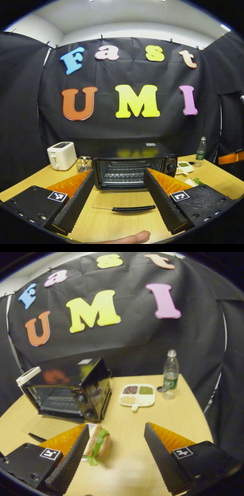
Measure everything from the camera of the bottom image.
Could you tell me whether the divided snack plate at pixel 137,395 would fit into a gap 3 inches wide? (Y/N)
Answer:
N
